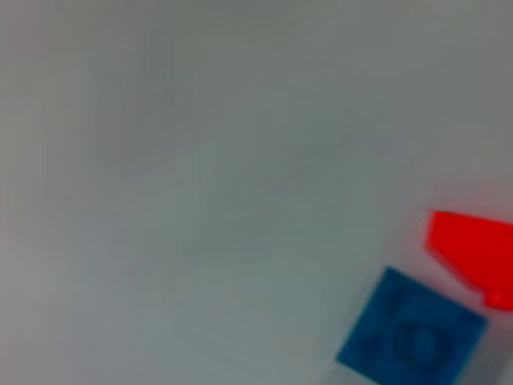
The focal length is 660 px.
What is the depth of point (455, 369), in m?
0.191
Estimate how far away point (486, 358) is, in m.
0.198
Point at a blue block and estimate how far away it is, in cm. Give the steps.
Location: (412, 341)
Edges: (362, 312), (462, 368)
Apparent span = √((462 - 362)² + (368 - 312)²) = 115 px
Real span ≈ 3.2 cm
Distance = focal length × real span / apparent span = 660 × 3.2 / 115 = 18.4 cm
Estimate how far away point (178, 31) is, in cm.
22.0
